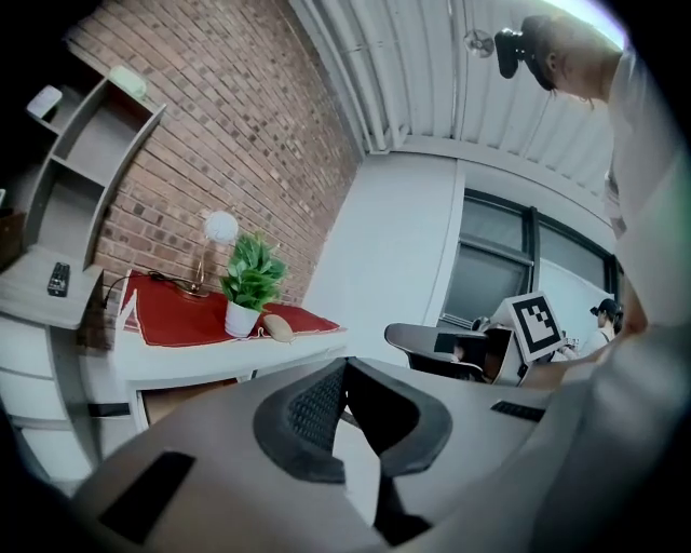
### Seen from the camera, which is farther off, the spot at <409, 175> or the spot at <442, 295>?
the spot at <409, 175>

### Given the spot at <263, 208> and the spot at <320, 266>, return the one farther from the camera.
the spot at <320, 266>

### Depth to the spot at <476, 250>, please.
1.38 m

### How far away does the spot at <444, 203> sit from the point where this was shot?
1.29 m

